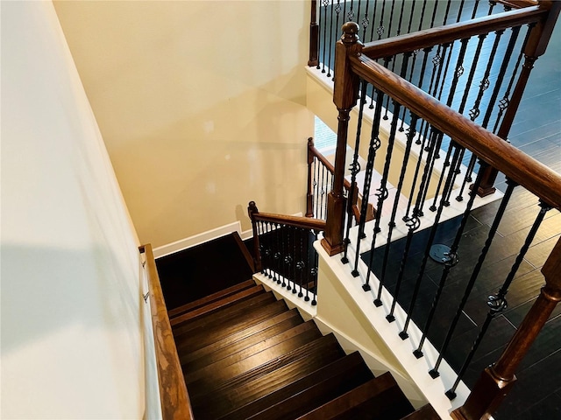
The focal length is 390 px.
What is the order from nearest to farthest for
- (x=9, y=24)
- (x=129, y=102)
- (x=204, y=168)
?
(x=9, y=24) < (x=129, y=102) < (x=204, y=168)

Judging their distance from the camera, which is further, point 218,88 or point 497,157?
point 218,88

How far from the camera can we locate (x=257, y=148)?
15.2ft

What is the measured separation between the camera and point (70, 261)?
3.56 feet

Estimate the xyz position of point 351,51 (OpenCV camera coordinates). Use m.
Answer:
(0.27, -0.59, 1.45)

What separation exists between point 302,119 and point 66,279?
4037 mm

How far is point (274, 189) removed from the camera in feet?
16.9

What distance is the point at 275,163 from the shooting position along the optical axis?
4.89 metres

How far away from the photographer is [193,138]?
165 inches

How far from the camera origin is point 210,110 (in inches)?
161

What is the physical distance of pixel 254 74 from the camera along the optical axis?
4062mm

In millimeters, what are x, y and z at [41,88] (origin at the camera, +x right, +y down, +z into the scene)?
(-898, -456, 1463)

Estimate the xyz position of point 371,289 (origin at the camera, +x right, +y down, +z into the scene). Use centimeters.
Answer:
(44, 38, 188)

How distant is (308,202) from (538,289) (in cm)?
378

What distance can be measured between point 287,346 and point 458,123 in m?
1.99

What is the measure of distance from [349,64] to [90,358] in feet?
4.24

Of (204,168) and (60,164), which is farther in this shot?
(204,168)

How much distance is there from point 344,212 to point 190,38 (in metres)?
2.60

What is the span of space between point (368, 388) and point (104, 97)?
328 centimetres

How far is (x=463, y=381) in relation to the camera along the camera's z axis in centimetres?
156

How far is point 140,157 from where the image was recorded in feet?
13.4

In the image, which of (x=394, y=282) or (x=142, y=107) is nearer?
(x=394, y=282)

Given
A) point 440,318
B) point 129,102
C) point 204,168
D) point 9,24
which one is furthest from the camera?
point 204,168
